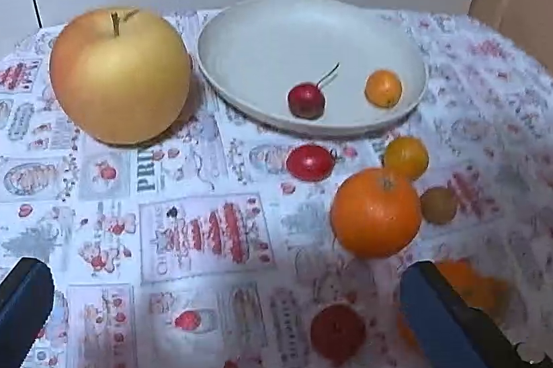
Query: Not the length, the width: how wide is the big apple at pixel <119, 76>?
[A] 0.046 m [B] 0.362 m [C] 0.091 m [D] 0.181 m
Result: C
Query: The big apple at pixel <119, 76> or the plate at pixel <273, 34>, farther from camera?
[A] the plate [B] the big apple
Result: A
